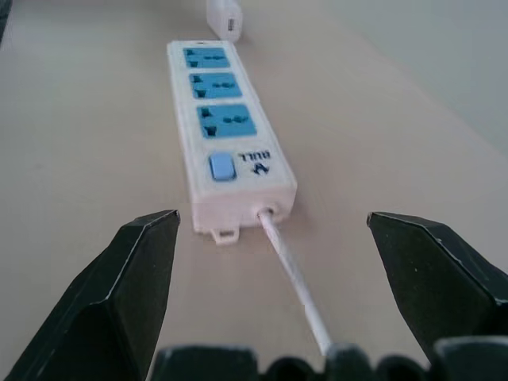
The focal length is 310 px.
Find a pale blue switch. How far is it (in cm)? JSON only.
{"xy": [221, 160], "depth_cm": 16.9}
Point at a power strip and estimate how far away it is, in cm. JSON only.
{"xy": [240, 176], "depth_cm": 16.6}
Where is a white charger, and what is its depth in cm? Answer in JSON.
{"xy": [225, 17], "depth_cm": 32.1}
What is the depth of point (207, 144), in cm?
18.1
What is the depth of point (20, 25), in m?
0.317
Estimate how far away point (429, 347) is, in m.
0.072
